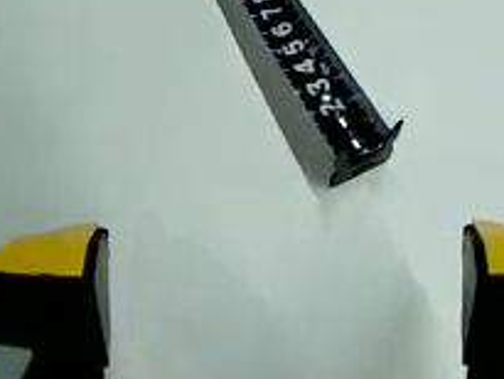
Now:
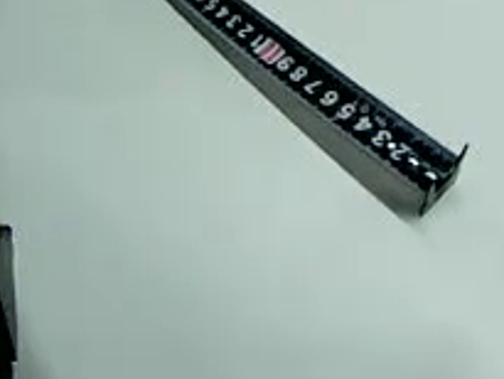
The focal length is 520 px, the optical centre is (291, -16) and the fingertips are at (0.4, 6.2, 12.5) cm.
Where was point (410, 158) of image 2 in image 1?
[339, 118]
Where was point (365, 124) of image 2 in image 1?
[307, 66]
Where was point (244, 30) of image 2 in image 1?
out of view
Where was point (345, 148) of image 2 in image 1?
[277, 87]
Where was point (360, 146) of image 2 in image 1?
[290, 89]
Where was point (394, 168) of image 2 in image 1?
[316, 124]
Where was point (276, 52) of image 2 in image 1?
out of view
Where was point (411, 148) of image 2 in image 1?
[345, 107]
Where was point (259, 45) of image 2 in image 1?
out of view
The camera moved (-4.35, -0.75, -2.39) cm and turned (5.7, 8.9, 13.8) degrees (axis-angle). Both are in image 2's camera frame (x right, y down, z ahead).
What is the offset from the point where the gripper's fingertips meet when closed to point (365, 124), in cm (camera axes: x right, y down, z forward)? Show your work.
Same point in image 1: (307, 66)
Lens distortion: small
With the camera's turn undone = (307, 66) rotated by (-5.7, -8.9, -13.8) degrees = (252, 124)
Disparity in x = 252 - 365 = -113 px
Pixels from centre = 252 - 291 = -39 px
Depth = (focal length * move right - pixels from centre * move ahead) / disparity = (520 * (-4.35) - (-39) * (-2.39)) / (-113) = (-2262 - 93.21) / (-113) = -2355.21 / (-113) = 20.8 cm
Right of the camera: about 3.1 cm
Down from the camera: about 5.8 cm
From the fingertips = (right, down, depth) - fingertips = (3.1, 5.8, 20.8) - (0.4, 6.2, 12.5) = (2.7, -0.4, 8.3) cm
Would closing now pinch that exact spot? no
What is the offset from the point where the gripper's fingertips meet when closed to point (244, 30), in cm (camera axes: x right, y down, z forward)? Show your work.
Same point in image 1: out of view, so can't triangulate
Depth by eye: about 25.4 cm
Right of the camera = (x - centre x) * depth / focal length = (244 - 291) * 25.4 / 520 = -2.3 cm
Down from the camera = (y - centre y) * depth / focal length = (30 - (-16)) * 25.4 / 520 = 2.2 cm
From the fingertips = (right, down, depth) - fingertips = (-2.3, 2.2, 25.4) - (0.4, 6.2, 12.5) = (-2.7, -4.0, 12.9) cm
Would closing now pinch that exact spot? no
